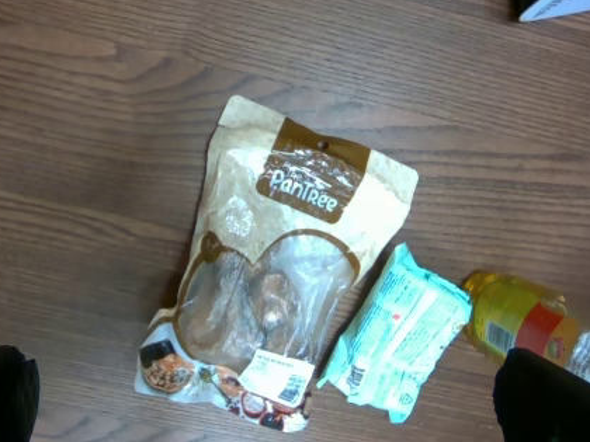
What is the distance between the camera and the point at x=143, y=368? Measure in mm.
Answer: Close to 311 mm.
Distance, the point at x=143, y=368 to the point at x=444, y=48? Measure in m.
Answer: That's roughly 0.33 m.
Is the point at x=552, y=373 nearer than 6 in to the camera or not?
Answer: yes
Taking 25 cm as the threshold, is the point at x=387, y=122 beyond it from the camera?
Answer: yes
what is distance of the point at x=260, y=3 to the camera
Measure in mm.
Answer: Maybe 334 mm.
